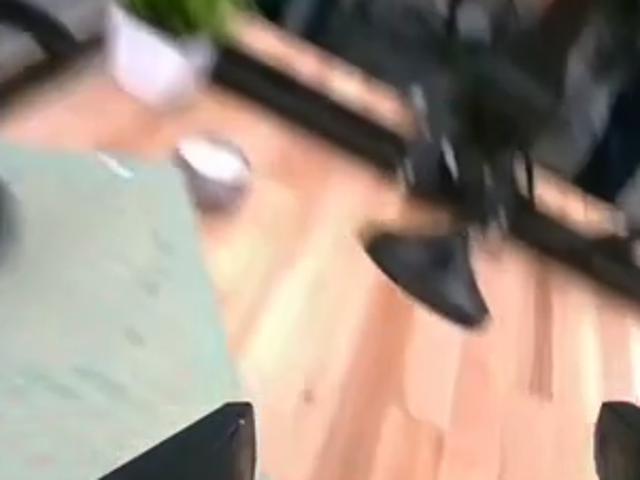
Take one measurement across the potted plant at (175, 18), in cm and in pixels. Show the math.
Physical size ≈ 10.2 cm
Edge pixels: (109, 18), (230, 18)
Apparent size = 230 - 109 = 121 px
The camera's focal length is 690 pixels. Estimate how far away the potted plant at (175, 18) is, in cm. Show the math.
Depth = focal length · physical size / apparent size = 690 · 10.2 / 121 = 58.2 cm
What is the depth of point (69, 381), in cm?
21.4
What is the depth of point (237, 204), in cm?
56.2
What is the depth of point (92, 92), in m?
0.58
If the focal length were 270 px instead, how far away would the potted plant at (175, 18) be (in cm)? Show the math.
Depth = focal length · physical size / apparent size = 270 · 10.2 / 121 = 22.8 cm
